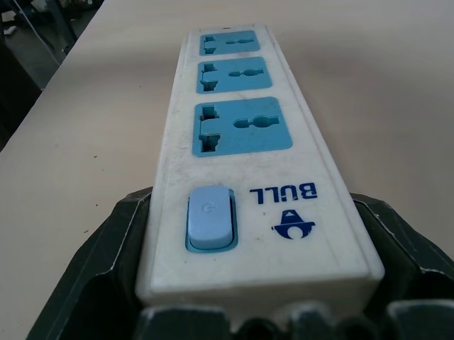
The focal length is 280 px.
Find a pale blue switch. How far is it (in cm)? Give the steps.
Pixel: (208, 217)
Edge pixels: (187, 219), (231, 216)
Span in pixels = sqrt((231 - 187)^2 + (219 - 216)^2) = 44 px
Physical span ≈ 1.0 cm
Depth = focal length * physical span / span in pixels = 280 * 1.0 / 44 = 6.4 cm
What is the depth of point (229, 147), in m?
0.090
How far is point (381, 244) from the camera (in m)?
0.065
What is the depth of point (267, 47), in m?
0.151
